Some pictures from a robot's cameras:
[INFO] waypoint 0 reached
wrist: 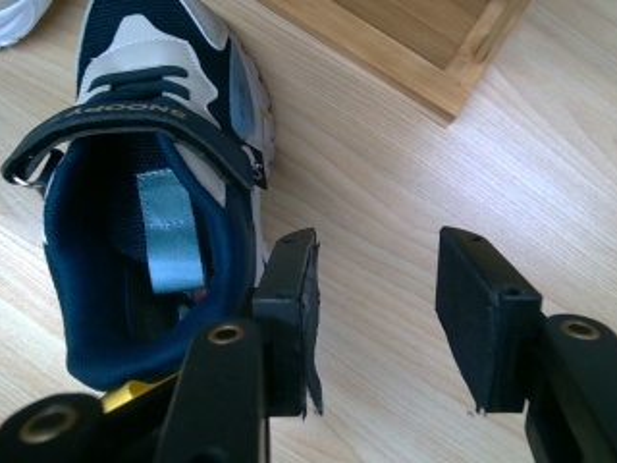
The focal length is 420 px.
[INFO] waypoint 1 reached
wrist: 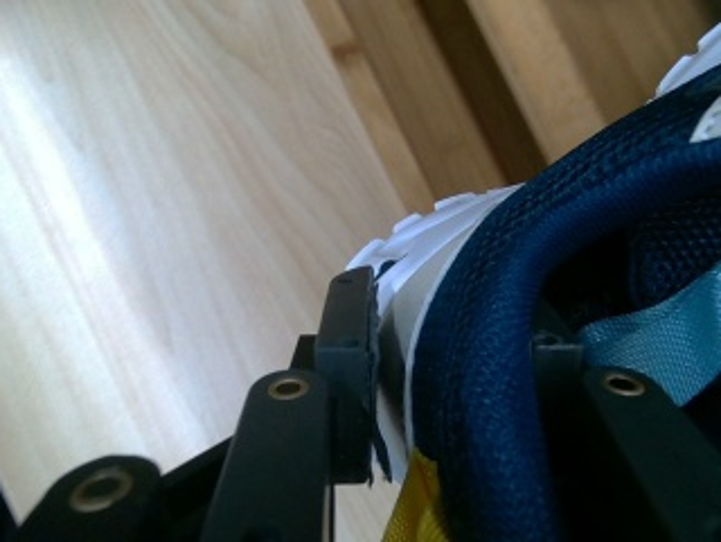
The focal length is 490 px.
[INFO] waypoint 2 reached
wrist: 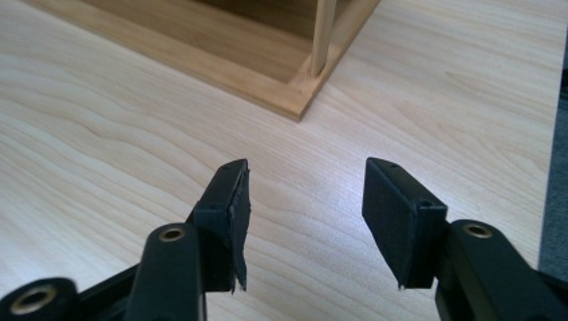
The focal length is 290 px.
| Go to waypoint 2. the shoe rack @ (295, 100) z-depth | 206 mm |
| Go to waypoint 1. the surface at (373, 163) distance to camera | 354 mm |
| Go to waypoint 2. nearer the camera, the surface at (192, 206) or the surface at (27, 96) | The surface at (192, 206) |
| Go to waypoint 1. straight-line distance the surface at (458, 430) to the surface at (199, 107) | 330 mm |
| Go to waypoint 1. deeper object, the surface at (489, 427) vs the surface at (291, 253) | The surface at (291, 253) |
